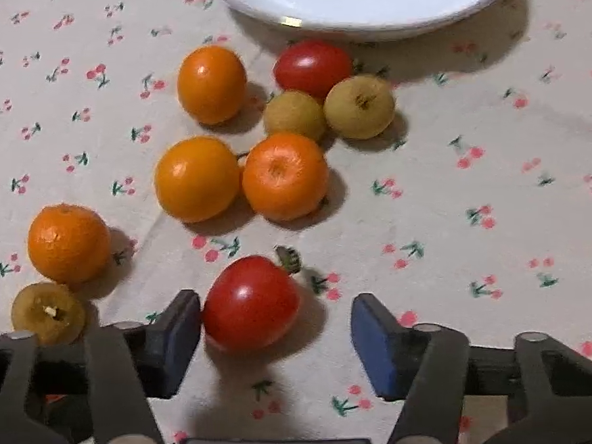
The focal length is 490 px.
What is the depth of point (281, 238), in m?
0.195
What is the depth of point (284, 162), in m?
0.186
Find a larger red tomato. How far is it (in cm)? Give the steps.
Position in the image: (251, 302)
Endpoints: (219, 349), (281, 266)
Apparent span = √((281 - 219)² + (349 - 266)²) = 104 px
True span ≈ 3.5 cm
Depth = focal length × true span / apparent span = 490 × 3.5 / 104 = 16.5 cm
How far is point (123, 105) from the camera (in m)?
0.245
